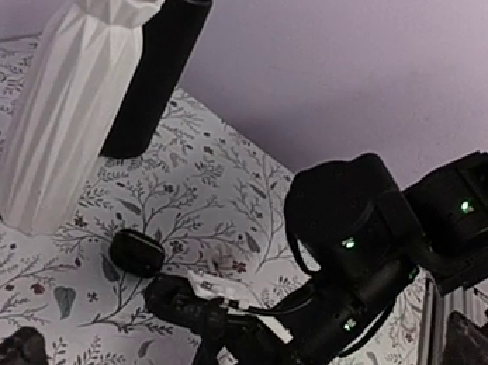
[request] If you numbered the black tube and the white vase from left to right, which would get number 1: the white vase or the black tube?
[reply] the white vase
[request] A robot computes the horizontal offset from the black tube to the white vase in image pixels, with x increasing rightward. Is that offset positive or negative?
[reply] negative
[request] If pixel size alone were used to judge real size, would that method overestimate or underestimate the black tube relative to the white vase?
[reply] underestimate
